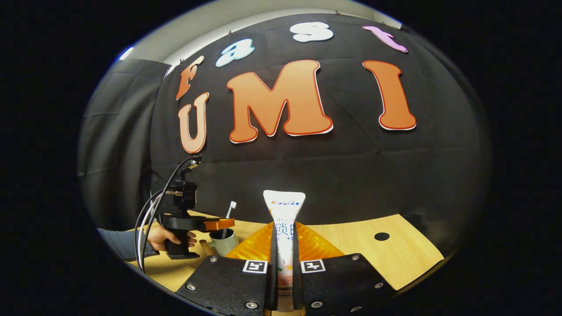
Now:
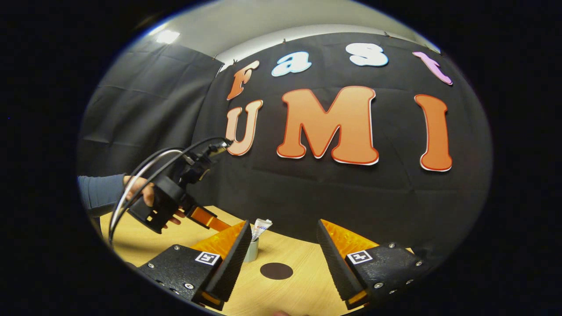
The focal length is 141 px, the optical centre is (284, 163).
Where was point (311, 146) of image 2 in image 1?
[262, 126]
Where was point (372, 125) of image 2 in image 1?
[321, 94]
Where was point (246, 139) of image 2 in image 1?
[199, 134]
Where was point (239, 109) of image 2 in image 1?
[188, 105]
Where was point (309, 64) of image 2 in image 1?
[252, 49]
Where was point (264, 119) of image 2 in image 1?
[212, 110]
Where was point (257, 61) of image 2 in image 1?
[202, 56]
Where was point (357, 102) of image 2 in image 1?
[301, 74]
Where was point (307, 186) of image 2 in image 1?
[268, 167]
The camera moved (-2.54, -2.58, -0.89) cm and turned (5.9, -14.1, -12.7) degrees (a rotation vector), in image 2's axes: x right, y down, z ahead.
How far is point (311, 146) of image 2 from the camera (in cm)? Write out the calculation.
In image 1: (262, 126)
Lens distortion: too large to triangulate
Estimated depth ≈ 45.2 cm
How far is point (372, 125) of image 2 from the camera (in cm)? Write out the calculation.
In image 1: (321, 94)
Lens distortion: too large to triangulate
Estimated depth ≈ 34.4 cm
